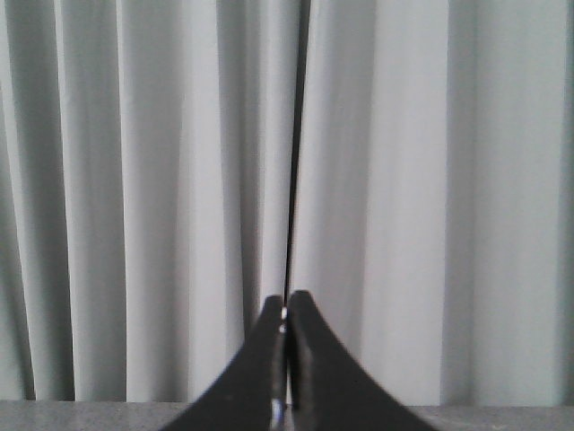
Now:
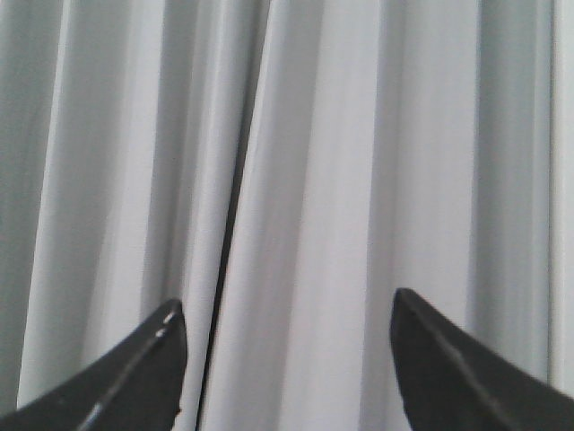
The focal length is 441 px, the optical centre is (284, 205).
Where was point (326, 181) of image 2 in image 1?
[399, 39]
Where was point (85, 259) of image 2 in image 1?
[167, 145]
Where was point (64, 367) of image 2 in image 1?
[161, 243]
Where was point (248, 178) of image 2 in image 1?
[315, 42]
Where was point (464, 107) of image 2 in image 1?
out of view
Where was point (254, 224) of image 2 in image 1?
[324, 90]
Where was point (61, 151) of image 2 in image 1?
[131, 36]
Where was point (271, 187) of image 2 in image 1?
[339, 50]
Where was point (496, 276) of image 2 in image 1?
out of view
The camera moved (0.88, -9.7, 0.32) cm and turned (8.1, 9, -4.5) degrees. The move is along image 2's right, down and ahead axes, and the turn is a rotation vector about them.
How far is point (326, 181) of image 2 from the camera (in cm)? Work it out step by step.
In image 1: (399, 39)
Lens distortion: small
Corrected for the turn = (399, 39) rotated by (-8.1, -9, 4.5) degrees = (334, 117)
Parallax in y = 117 - 181 = -64 px
Pixels from centre = 117 - 205 = -88 px
Depth = (focal length · move down - pixels from centre · move ahead) / parallax = (441 · (-9.7) - (-88) · 0.32) / (-64) = (-4277.7 - (-28.16)) / (-64) = -4249.54 / (-64) = 66.4 cm
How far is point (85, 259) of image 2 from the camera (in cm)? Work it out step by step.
In image 1: (167, 145)
Lens distortion: small
Corrected for the turn = (167, 145) rotated by (-8.1, -9, 4.5) degrees = (94, 194)
Parallax in y = 194 - 259 = -65 px
Pixels from centre = 194 - 205 = -11 px
Depth = (focal length · move down - pixels from centre · move ahead) / parallax = (441 · (-9.7) - (-11) · 0.32) / (-65) = (-4277.7 - (-3.52)) / (-65) = -4274.18 / (-65) = 65.8 cm
